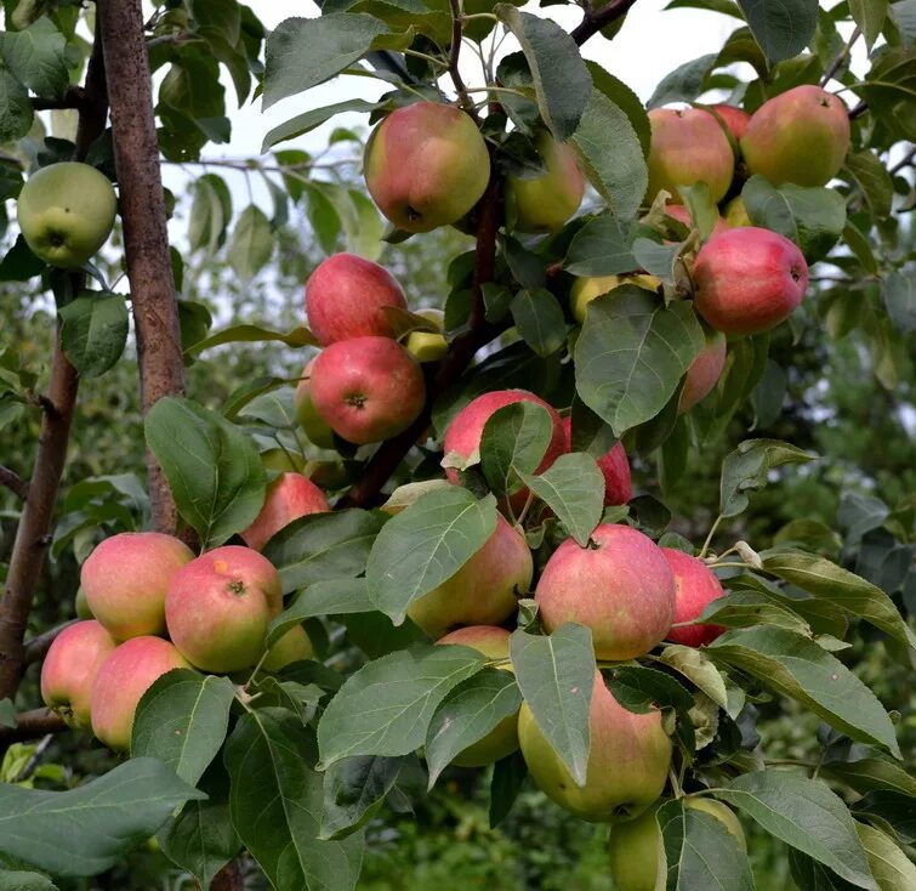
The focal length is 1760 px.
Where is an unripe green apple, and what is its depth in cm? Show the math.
Pixel: (426, 165)
Endpoints: (399, 227), (453, 106)
Span in pixels = sqrt((453 - 399)^2 + (227 - 106)^2) = 133 px
Physical span: about 7.0 cm
Depth = focal length * physical span / span in pixels = 1760 * 7.0 / 133 = 92.6 cm
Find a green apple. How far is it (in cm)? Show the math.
Pixel: (67, 213)
Endpoints: (52, 265), (80, 164)
Span in pixels = sqrt((80 - 52)^2 + (265 - 164)^2) = 105 px
Physical span: about 6.3 cm
Depth = focal length * physical span / span in pixels = 1760 * 6.3 / 105 = 105.6 cm
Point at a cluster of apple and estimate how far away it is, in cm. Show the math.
Pixel: (155, 609)
Endpoints: (41, 682), (277, 573)
Span in pixels = sqrt((277 - 41)^2 + (682 - 573)^2) = 260 px
Physical span: about 13.5 cm
Depth = focal length * physical span / span in pixels = 1760 * 13.5 / 260 = 91.4 cm
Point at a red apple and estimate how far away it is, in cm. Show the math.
Pixel: (610, 591)
Endpoints: (546, 565), (673, 618)
Span in pixels = sqrt((673 - 546)^2 + (618 - 565)^2) = 138 px
Physical span: about 6.4 cm
Depth = focal length * physical span / span in pixels = 1760 * 6.4 / 138 = 81.6 cm
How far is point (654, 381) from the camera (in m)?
0.898
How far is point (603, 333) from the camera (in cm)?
92.0
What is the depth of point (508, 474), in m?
0.867
